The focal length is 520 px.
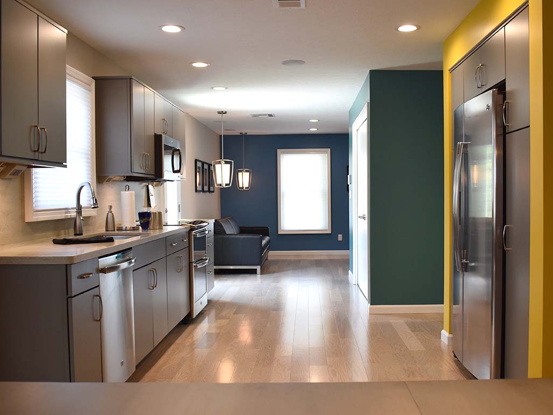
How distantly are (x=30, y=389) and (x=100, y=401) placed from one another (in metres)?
0.16

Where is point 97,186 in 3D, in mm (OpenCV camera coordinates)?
(-1478, -175, 4358)

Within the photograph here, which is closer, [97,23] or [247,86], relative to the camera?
[97,23]

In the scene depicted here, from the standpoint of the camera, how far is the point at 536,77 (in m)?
2.46

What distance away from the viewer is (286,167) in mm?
10591

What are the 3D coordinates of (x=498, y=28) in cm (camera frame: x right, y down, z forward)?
(129, -103, 298)

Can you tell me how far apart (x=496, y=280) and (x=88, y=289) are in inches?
87.2

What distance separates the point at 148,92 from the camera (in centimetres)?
476

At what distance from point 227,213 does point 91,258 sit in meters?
7.91

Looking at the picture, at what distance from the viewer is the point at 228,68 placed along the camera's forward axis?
5.13 m

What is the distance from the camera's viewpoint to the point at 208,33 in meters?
4.01

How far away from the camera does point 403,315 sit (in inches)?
207

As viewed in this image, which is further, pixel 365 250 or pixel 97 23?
pixel 365 250

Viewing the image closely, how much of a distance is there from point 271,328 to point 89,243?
209 cm

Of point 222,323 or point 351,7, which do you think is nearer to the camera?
point 351,7

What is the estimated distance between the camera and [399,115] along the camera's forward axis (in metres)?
5.31

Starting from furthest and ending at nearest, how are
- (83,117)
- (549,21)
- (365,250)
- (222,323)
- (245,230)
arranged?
1. (245,230)
2. (365,250)
3. (222,323)
4. (83,117)
5. (549,21)

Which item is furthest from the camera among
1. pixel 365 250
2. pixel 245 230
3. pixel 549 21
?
pixel 245 230

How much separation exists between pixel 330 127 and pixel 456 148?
20.2 ft

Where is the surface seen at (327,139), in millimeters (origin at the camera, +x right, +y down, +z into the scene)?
(1024, -1374, 10527)

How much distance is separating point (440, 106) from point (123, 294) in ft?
12.1

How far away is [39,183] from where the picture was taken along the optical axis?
348 cm

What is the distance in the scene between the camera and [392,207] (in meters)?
5.33
